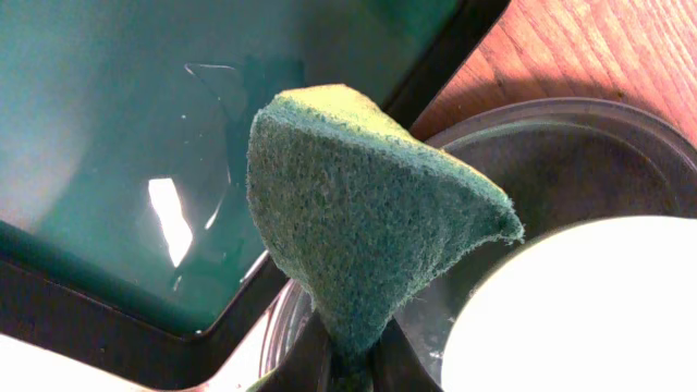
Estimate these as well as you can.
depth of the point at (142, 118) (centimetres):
17.4
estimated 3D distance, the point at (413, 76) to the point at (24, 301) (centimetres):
22.7
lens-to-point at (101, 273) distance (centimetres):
19.3
